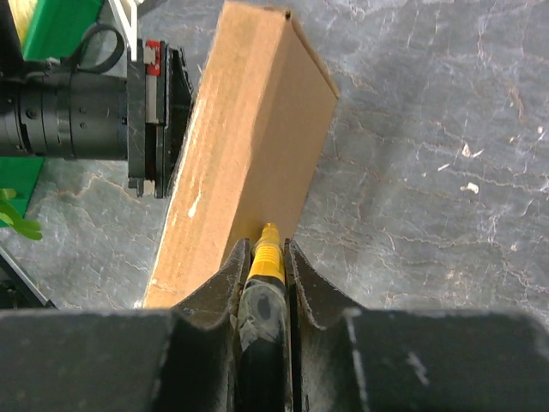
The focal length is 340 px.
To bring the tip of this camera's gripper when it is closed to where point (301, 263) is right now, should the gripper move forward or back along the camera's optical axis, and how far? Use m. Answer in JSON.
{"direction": "back", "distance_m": 0.036}

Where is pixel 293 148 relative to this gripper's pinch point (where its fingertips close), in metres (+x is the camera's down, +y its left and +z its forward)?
(-0.051, -0.014, 0.044)

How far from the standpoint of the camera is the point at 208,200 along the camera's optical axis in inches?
6.06

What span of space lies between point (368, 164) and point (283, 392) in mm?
204

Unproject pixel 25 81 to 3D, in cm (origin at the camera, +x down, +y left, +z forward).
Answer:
(-7.1, 14.0, 18.8)

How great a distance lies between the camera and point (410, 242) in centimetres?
24.2

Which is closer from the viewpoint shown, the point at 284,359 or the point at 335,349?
the point at 335,349

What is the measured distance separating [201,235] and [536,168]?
211 millimetres

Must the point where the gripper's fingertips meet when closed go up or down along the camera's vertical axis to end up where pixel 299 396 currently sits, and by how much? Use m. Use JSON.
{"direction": "down", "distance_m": 0.024}

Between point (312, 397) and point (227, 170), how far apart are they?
0.353ft

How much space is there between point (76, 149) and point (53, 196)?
247mm

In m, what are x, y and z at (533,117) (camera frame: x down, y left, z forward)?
(-0.057, -0.166, 0.210)

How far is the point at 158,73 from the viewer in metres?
0.204

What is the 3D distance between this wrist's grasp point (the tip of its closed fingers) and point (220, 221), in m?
0.025

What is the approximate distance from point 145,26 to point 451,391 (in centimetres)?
40.1

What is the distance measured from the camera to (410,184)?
0.791 ft

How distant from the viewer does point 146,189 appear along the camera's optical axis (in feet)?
0.687

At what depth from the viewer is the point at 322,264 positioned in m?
0.268

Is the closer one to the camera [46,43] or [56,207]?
[46,43]

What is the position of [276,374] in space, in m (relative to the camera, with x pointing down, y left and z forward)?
(0.039, -0.001, 0.076)

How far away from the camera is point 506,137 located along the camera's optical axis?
0.710ft

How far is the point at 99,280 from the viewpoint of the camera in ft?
1.229

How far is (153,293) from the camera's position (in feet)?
0.516

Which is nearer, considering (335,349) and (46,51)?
(335,349)

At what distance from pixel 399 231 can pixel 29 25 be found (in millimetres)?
387

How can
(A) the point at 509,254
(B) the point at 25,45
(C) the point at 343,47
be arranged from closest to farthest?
1. (A) the point at 509,254
2. (C) the point at 343,47
3. (B) the point at 25,45

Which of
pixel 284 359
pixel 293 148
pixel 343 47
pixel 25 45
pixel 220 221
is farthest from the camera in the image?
pixel 25 45
